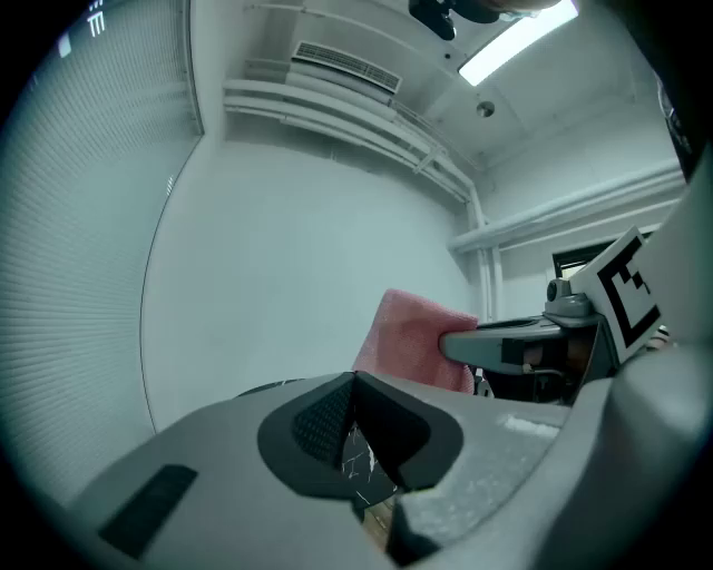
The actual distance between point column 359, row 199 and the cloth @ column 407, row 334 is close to 1.63 m.
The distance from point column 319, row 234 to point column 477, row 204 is 2.00 m.
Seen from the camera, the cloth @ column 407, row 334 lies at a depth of 0.16 m.
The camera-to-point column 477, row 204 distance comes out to 1.75 m.
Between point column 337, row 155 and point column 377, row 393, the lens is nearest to point column 377, row 393.
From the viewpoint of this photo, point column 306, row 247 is 1.25 m away.
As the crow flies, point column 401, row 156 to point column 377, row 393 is 2.09 m.
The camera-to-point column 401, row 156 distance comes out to 1.51 m.
